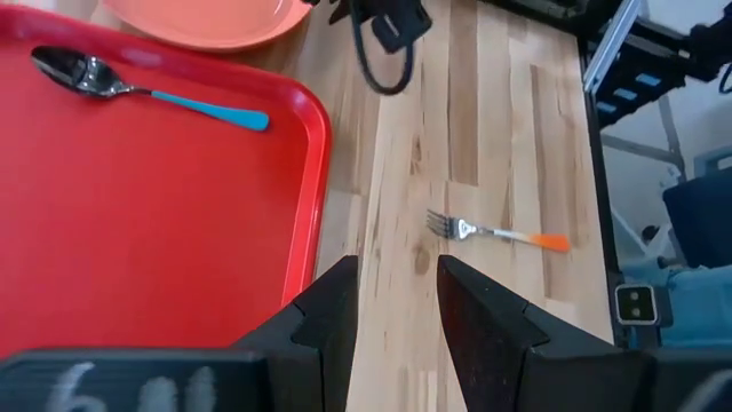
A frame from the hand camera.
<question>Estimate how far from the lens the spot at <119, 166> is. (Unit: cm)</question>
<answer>Maybe 33.2 cm.</answer>
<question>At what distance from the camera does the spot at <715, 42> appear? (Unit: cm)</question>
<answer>Its depth is about 62.1 cm.</answer>
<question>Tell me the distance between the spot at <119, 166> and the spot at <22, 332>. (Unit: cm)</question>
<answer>About 14.7 cm, straight-line.</answer>
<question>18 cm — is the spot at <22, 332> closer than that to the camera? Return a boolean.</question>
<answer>False</answer>
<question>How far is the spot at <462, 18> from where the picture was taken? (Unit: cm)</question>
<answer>Around 53.2 cm.</answer>
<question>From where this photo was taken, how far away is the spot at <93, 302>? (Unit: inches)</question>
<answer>11.6 in or so.</answer>
